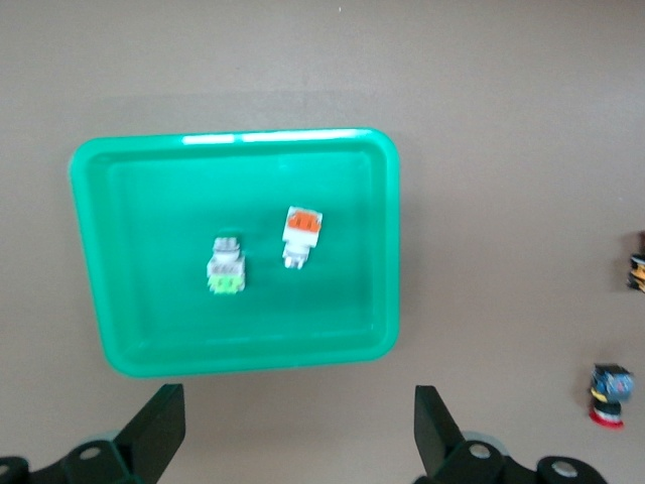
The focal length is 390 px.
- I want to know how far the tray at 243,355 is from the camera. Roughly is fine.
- The tray at 243,355 sits about 45 centimetres away.
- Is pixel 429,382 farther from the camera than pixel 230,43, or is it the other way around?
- Pixel 429,382 is further.
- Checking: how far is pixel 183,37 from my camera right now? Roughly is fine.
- Depth: 39 centimetres.
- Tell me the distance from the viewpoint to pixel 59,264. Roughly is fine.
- Roughly 43 centimetres.
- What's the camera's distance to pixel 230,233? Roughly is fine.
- That's 44 centimetres.
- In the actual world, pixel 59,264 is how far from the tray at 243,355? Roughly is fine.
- They're about 23 centimetres apart.
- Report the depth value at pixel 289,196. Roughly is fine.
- I'd estimate 44 centimetres.
